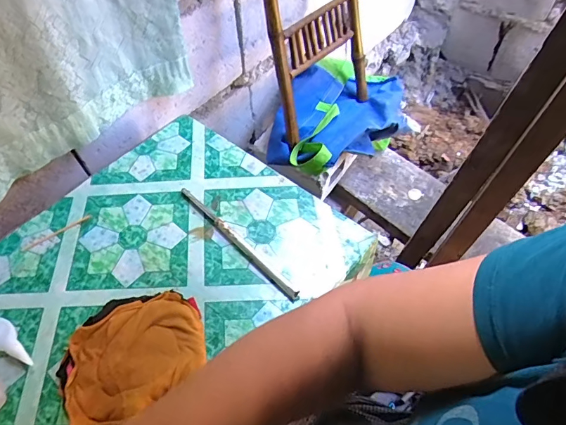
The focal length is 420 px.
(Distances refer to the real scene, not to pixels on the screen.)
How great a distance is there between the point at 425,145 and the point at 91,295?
110.4 cm

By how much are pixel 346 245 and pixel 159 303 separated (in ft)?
0.812

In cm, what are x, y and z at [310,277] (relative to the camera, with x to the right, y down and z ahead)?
(3.4, 8.1, 52.4)

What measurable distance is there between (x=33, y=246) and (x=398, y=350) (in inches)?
19.96

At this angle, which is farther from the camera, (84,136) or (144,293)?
(84,136)

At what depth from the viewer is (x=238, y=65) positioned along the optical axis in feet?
2.957

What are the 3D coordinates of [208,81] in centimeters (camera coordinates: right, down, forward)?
(-15.3, -26.9, 85.4)

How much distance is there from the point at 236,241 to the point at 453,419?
0.341 m

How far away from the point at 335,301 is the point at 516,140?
399mm

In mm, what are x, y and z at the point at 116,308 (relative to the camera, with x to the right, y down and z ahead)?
(-200, 115, 496)

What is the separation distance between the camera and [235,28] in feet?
2.727

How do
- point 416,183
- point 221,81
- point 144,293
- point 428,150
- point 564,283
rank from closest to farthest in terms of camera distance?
point 564,283 < point 144,293 < point 221,81 < point 416,183 < point 428,150

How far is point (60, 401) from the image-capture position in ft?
1.471

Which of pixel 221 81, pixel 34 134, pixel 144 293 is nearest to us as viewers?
pixel 144 293

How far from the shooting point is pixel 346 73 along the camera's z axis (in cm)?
102.0

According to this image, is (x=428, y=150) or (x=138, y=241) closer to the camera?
(x=138, y=241)

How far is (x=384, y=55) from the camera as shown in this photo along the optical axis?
4.415 feet

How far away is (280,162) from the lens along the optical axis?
2.988ft

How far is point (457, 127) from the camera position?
1.366 metres

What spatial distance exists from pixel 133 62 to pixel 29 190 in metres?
0.269

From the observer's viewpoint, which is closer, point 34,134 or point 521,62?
point 34,134

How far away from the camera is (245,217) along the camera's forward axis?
58.9 cm

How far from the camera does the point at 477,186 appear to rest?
0.664m
